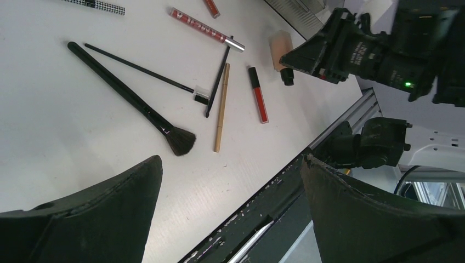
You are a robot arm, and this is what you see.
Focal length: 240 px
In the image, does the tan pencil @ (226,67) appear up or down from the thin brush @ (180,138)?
up

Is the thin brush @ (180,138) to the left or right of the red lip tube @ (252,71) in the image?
left

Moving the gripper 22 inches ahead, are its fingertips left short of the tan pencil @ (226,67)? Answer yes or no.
No.

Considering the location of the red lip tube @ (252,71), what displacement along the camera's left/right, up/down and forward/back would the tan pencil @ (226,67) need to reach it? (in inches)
right 1.8, down 0.0, forward 1.1

